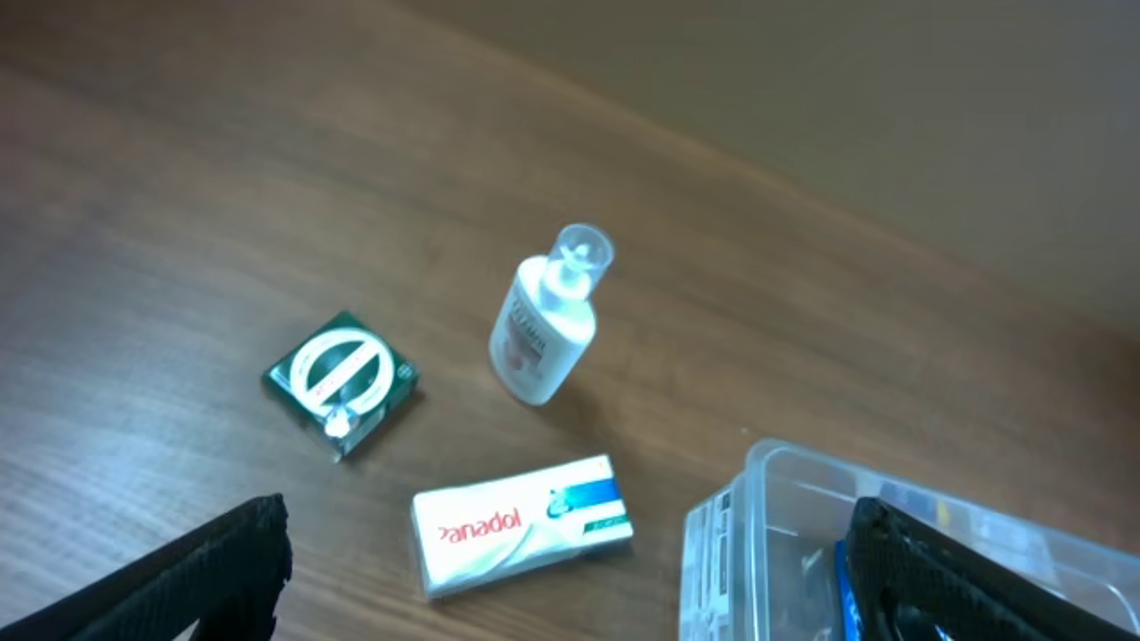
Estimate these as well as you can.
The white Panadol box seen at x=519, y=519: how wide in inches?
Answer: 2.0
Sanity check: how long is the white Panadol box seen at x=519, y=519 really in inches?
Answer: 4.7
The small dark green box seen at x=344, y=378 — depth in inches?
Answer: 13.1
